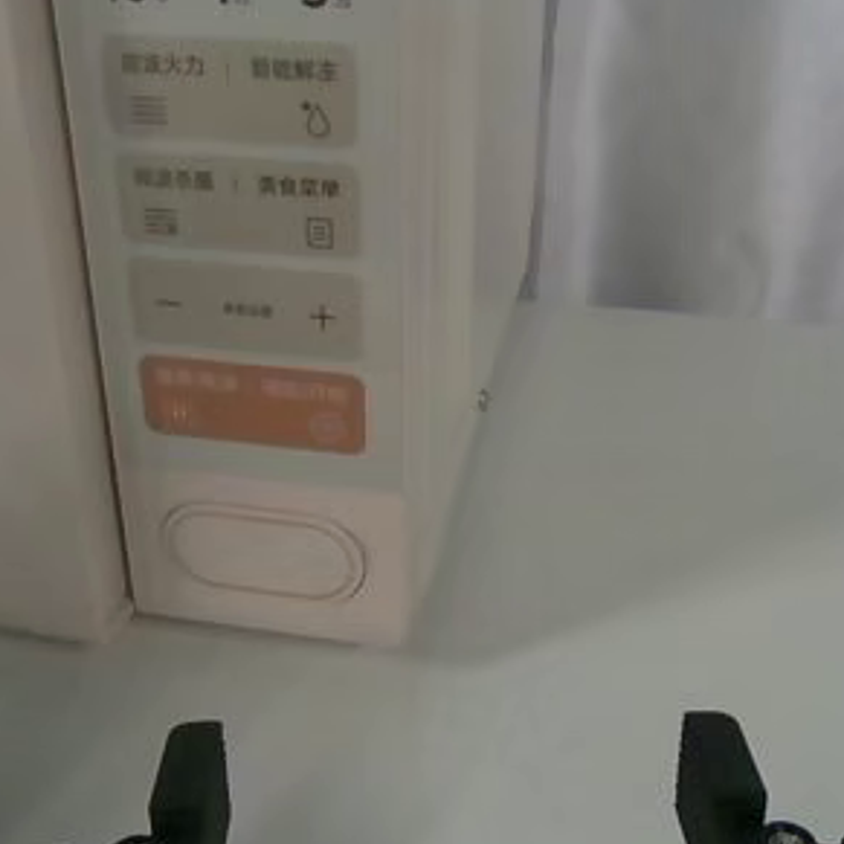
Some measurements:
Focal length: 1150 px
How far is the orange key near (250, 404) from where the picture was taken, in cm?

29.1 centimeters.

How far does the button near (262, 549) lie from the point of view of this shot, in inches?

12.4 inches.

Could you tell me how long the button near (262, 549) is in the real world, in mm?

56 millimeters.

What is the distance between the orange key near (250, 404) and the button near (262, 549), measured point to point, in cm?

4.6 centimeters.

